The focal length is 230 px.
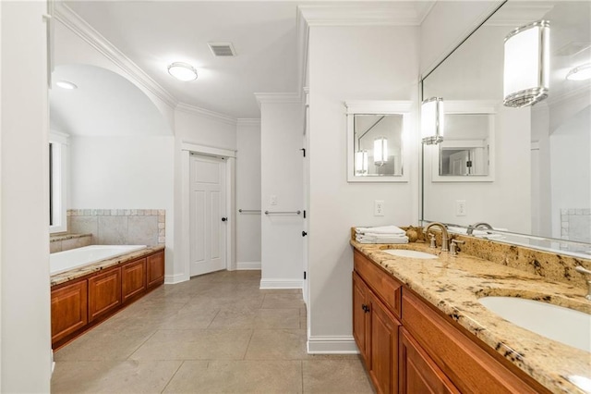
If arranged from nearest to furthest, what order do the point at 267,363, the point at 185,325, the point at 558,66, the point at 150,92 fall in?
the point at 558,66 → the point at 267,363 → the point at 185,325 → the point at 150,92

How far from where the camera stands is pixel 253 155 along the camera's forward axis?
4.20m

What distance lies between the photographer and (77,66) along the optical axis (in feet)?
7.73

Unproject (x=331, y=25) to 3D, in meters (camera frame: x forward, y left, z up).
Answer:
(1.87, -0.29, 1.38)

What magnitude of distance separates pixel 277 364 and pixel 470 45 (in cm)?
248

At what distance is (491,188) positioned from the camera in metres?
1.28

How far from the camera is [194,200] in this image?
3.77m

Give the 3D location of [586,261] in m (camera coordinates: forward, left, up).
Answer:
(0.81, -1.02, -0.22)

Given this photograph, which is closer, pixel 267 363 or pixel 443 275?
pixel 443 275

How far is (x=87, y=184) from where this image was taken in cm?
348

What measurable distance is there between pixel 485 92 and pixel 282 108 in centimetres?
250

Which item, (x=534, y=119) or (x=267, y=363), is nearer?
(x=534, y=119)

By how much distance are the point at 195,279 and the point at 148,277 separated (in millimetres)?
696

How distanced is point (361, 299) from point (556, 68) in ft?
4.95

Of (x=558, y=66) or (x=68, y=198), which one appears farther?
(x=68, y=198)

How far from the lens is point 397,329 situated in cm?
106

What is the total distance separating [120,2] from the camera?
1814 millimetres

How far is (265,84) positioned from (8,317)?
3108 mm

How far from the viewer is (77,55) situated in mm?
2082

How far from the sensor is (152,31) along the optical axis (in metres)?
2.12

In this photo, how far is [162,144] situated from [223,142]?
0.92 m

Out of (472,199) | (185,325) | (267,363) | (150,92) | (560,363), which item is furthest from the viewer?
(150,92)

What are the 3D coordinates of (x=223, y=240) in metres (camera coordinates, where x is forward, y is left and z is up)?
(4.12, 1.28, -0.78)
